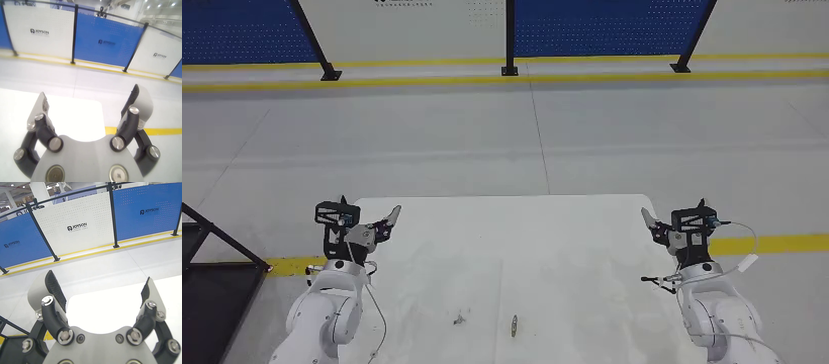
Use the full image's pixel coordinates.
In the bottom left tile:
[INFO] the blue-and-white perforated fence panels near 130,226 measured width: 91.9 cm
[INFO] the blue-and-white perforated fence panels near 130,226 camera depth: 190.2 cm
